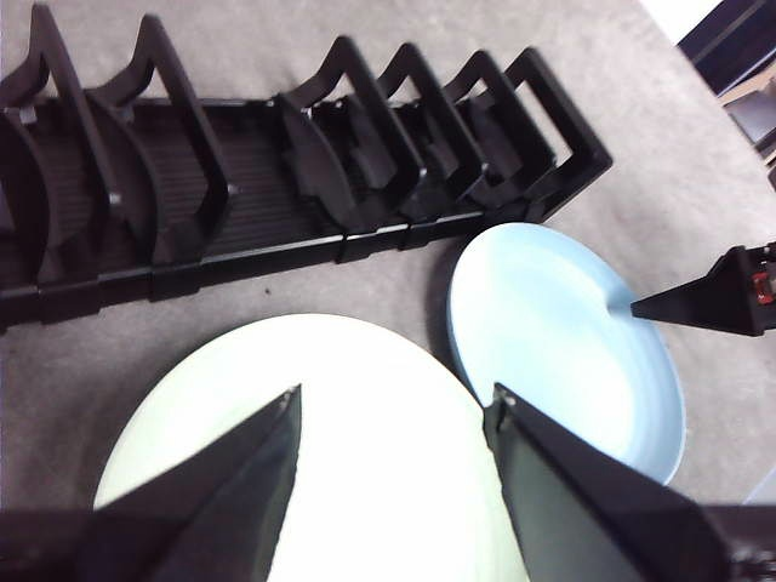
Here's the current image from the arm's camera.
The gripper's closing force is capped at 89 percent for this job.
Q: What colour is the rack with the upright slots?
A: Black
Q: For the hand to aim right at the point @ [364, 414], up or down according to its camera? Answer in a sentence.
A: Move down in the image.
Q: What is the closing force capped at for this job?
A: 89 percent
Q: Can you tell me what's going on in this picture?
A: A gripper hovers over a pale round plate, with a blue plate and a black dish rack nearby on a grey surface and another dark pointed gripper reaching in from the right.
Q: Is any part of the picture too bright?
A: Yes, the pale plate at the bottom is overexposed and looks washed out to white.
Q: What side-to-side motion aligns the claw with the point @ [364, 414]? Tell me briefly.
A: Roughly 2 centimetres left for the point @ [364, 414].
